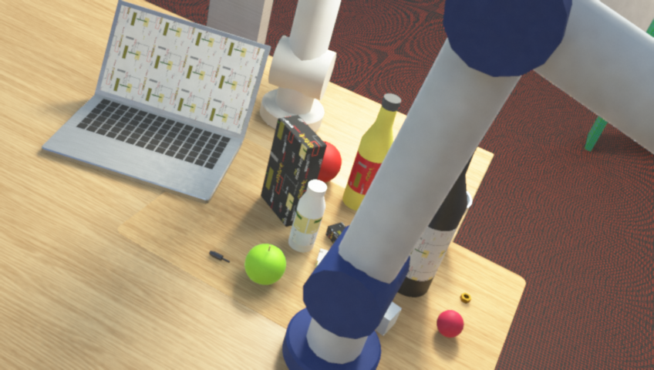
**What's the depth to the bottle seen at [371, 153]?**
1.19 meters from the camera.

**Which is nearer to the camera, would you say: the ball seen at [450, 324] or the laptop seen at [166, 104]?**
That's the ball.

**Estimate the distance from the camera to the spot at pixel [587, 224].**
Looks like 2.90 meters.

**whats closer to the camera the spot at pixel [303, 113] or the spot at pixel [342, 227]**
The spot at pixel [342, 227] is closer.

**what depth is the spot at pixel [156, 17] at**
It's about 1.31 meters away.

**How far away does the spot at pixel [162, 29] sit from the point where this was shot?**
The camera is 1.32 meters from the spot at pixel [162, 29].

